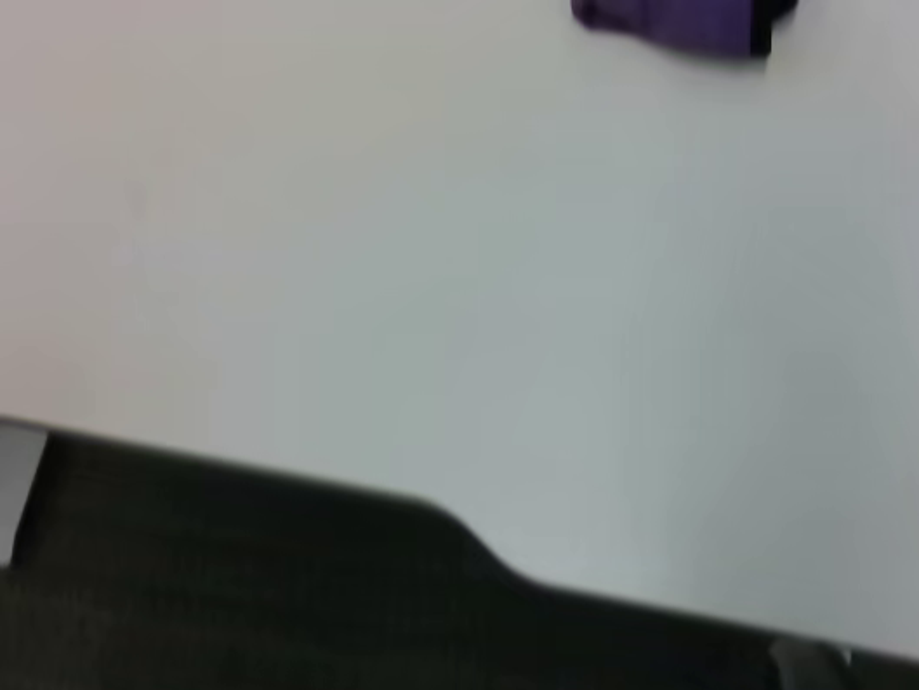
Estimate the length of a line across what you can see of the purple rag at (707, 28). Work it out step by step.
Real size ≈ 8.5 cm
Endpoints: (593, 28), (770, 28)
Size in pixels = 770 - 593 = 177 px
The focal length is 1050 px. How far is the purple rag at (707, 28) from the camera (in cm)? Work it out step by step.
Distance = focal length * real size / size in pixels = 1050 * 8.5 / 177 = 50.4 cm
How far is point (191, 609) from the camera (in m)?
1.395
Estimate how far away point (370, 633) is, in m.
1.380
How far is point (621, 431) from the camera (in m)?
0.469
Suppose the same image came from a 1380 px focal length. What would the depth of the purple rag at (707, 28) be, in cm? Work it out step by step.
Distance = focal length * real size / size in pixels = 1380 * 8.5 / 177 = 66.3 cm
